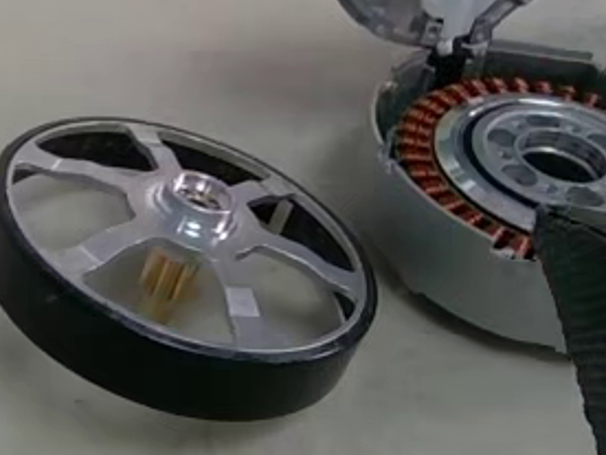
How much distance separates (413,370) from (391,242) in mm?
31

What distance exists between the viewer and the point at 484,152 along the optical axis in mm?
212

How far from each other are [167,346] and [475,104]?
0.367 ft

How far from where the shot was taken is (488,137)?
0.217 meters

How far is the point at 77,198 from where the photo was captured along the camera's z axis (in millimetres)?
204

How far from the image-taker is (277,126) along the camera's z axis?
0.793ft

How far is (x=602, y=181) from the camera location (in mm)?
212

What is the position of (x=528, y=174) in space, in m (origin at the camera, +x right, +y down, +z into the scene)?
(0.051, -0.013, 0.211)

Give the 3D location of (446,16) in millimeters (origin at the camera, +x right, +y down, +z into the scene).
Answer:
(36, -54, 225)

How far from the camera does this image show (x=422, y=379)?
18.7 centimetres

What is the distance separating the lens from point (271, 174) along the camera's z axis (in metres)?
0.208

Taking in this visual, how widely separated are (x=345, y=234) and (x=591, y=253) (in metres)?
0.100

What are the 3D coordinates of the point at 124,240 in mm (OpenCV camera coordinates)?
(-36, 3, 173)

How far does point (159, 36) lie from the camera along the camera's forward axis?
0.875 ft

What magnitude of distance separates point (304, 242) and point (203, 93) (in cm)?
6.9

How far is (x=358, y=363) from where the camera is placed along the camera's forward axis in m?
0.187
